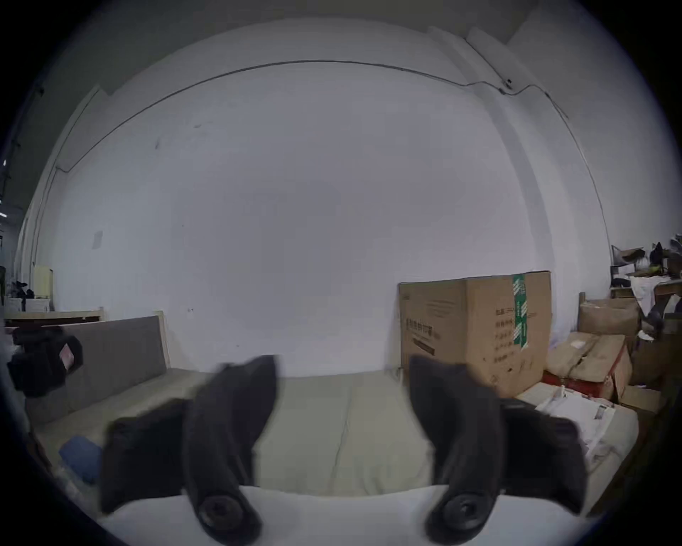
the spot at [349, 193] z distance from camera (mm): 1136
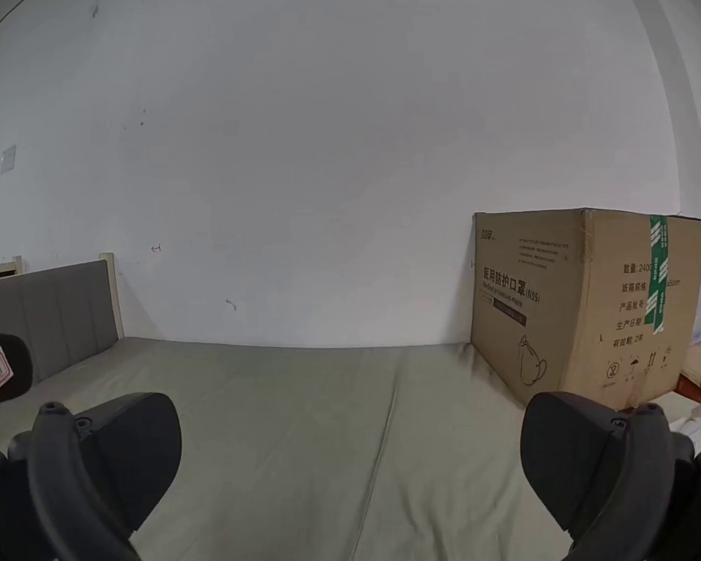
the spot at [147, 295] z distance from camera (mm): 1128
